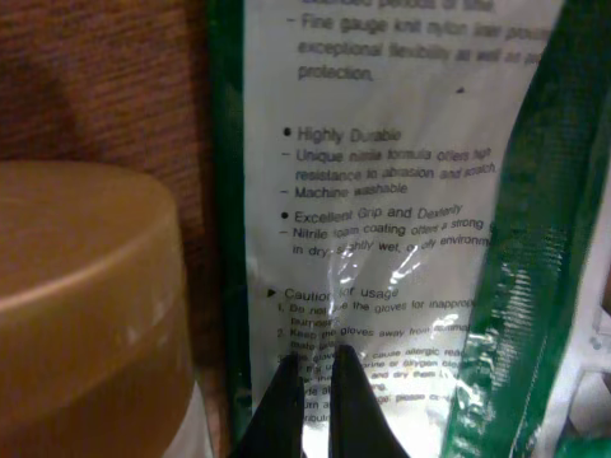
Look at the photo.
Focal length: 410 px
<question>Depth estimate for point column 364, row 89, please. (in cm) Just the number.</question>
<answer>7.7</answer>
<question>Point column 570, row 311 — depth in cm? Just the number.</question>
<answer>9.5</answer>
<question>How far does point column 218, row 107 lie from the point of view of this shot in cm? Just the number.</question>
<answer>7.4</answer>
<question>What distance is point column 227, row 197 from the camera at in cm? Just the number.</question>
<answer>8.1</answer>
